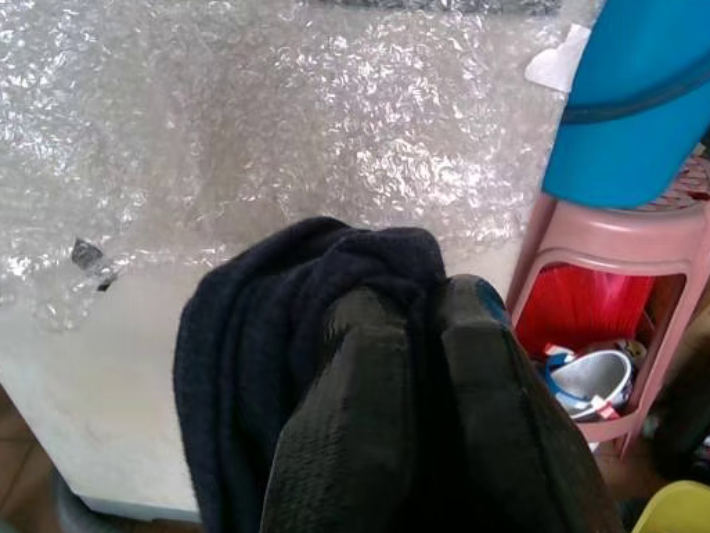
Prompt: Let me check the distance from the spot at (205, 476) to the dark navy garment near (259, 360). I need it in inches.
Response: Just about 1.0 inches.

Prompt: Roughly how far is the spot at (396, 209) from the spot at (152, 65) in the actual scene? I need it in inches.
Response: Roughly 6.3 inches in a straight line.

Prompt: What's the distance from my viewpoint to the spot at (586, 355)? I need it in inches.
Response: The depth is 33.0 inches.

